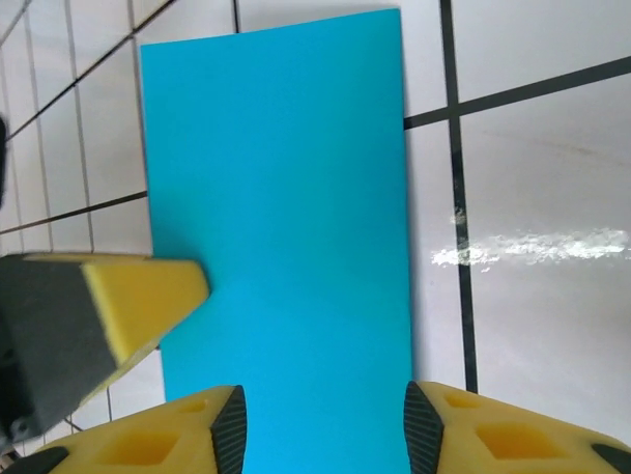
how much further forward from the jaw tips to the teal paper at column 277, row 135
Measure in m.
0.086

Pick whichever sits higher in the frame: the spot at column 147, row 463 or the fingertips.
the fingertips

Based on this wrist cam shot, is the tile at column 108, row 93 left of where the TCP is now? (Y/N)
Y

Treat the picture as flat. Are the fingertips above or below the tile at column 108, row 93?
below

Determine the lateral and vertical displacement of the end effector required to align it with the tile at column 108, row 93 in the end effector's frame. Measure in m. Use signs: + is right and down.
-0.149, -0.045

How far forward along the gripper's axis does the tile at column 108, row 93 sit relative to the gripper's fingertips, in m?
0.236

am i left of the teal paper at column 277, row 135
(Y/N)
N

